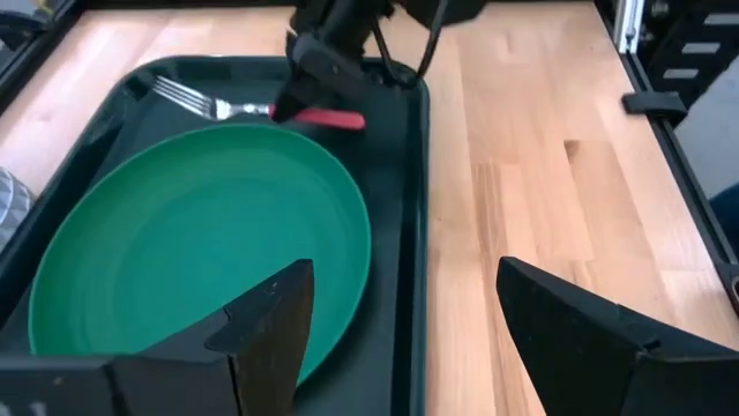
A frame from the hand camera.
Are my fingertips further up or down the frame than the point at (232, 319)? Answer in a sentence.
In the frame, the fingertips appear further up.

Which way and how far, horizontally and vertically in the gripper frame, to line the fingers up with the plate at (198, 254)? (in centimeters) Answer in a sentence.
The alignment correction needed for the plate at (198, 254) in the end effector's frame is 16.1 cm to the left and 8.9 cm down.

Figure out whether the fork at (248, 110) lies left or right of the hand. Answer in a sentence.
Relative to my fingers, the fork at (248, 110) is on my left.

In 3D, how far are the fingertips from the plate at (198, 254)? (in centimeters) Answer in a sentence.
The separation between the fingertips and the plate at (198, 254) measures 26.5 cm.

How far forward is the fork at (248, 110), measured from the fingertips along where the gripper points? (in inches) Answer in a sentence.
Moving straight along its axis, the tool tip reaches the level of the fork at (248, 110) after 13.2 in.

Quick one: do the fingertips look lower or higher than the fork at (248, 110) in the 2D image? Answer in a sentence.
In the 2D image, the fingertips appear lower than the fork at (248, 110).

